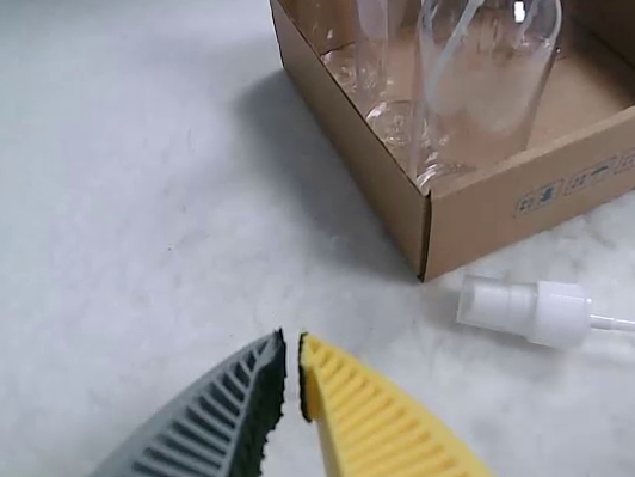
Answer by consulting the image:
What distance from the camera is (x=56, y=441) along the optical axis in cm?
18.8

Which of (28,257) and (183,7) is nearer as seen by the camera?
(28,257)

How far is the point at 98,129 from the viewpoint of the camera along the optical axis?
278 mm

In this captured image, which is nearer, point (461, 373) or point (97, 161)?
point (461, 373)

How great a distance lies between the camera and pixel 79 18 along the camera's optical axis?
338 mm

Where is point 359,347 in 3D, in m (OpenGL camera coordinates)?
(0.015, -0.040, -0.196)

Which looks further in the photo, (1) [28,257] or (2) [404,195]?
(1) [28,257]

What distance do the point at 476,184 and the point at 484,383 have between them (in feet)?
0.225

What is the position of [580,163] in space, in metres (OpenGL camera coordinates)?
(0.090, 0.026, -0.185)

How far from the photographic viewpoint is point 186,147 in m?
0.264

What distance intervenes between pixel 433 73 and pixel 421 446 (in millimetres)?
120

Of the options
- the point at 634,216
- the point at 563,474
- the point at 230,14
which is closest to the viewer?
the point at 563,474

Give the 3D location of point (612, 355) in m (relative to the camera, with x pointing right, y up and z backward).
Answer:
(0.102, -0.040, -0.185)

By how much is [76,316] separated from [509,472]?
168 mm

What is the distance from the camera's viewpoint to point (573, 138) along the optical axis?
0.173m

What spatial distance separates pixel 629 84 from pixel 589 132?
0.105 metres

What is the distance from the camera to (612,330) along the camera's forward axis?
0.191 m

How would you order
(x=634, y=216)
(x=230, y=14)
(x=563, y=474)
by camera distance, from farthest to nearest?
(x=230, y=14)
(x=634, y=216)
(x=563, y=474)

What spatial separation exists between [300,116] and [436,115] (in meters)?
0.099

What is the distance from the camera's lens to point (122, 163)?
0.860ft

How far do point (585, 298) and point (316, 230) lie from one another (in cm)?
10.5

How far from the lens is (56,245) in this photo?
23.7cm

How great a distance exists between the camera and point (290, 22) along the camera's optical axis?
0.243m
